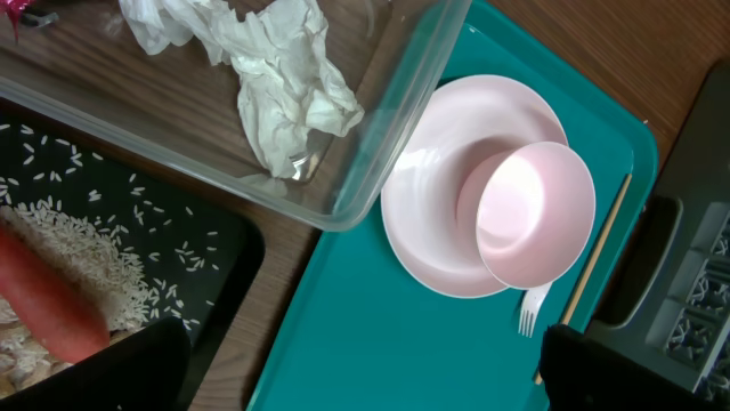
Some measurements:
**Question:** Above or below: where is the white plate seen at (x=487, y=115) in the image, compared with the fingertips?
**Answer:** Above

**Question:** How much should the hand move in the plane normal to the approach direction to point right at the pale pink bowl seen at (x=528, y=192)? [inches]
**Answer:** 5.9 inches right, 2.6 inches down

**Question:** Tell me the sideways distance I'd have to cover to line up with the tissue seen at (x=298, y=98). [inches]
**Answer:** 1.9 inches left

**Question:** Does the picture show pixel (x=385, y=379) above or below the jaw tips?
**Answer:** Below

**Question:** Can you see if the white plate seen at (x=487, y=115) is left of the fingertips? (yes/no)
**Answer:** No

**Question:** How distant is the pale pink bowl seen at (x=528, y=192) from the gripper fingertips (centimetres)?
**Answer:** 29.3 centimetres

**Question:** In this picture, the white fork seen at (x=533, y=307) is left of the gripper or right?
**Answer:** Right

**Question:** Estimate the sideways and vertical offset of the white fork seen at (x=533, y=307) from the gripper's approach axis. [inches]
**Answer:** 6.5 inches right, 7.0 inches down

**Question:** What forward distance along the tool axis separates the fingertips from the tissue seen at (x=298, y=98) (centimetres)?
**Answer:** 19.4 centimetres

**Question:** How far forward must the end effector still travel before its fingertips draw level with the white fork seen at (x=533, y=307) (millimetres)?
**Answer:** 214 millimetres

